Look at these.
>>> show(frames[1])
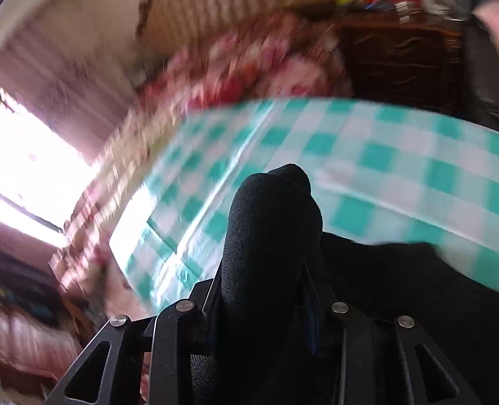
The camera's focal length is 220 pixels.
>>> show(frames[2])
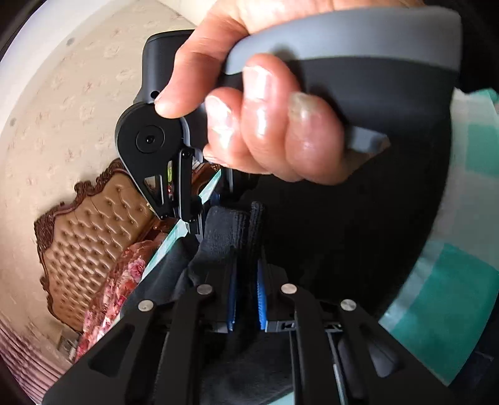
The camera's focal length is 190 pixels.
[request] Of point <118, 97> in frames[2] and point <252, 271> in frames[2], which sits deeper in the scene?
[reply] point <118, 97> in frames[2]
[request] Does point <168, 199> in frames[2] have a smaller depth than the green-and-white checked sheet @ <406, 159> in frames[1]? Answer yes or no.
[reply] yes
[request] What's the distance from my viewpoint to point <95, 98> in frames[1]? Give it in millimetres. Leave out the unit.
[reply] 1998
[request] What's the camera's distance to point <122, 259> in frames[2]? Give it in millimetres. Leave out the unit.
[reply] 1136
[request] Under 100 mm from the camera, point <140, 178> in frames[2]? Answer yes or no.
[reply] no
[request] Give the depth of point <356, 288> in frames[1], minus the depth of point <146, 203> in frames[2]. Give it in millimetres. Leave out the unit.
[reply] -1164
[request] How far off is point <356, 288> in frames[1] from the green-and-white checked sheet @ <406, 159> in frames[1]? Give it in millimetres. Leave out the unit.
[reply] 223
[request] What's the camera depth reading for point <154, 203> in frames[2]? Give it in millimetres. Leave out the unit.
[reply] 159
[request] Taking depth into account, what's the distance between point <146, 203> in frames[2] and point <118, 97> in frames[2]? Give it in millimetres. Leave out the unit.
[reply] 970
